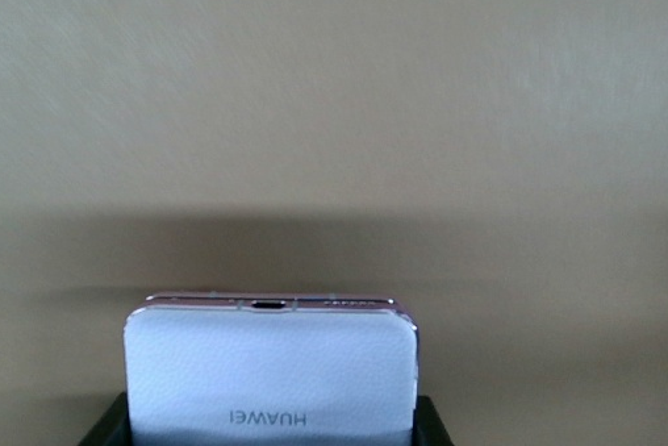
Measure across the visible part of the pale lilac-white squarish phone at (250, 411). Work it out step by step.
True size ~ 7.0 cm
Endpoints: (129, 411), (412, 411)
Apparent size = 412 - 129 = 283 px
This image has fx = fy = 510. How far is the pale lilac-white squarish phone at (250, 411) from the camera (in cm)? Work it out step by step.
Depth = focal length * true size / apparent size = 510 * 7.0 / 283 = 12.6 cm
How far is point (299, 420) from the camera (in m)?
0.125
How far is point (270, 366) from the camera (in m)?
0.123
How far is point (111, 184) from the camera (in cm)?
15.7
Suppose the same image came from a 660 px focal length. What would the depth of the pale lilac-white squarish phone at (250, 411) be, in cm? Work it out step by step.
Depth = focal length * true size / apparent size = 660 * 7.0 / 283 = 16.3 cm
